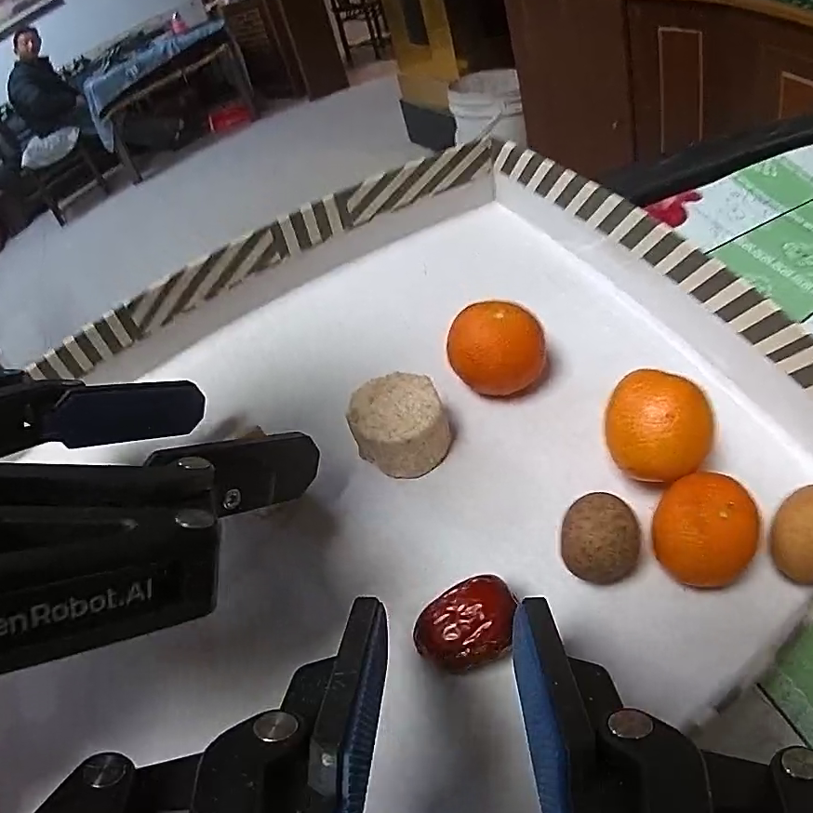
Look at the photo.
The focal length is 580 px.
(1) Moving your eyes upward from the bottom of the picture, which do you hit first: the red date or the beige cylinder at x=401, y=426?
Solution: the red date
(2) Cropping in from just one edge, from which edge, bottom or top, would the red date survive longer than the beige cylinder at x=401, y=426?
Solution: top
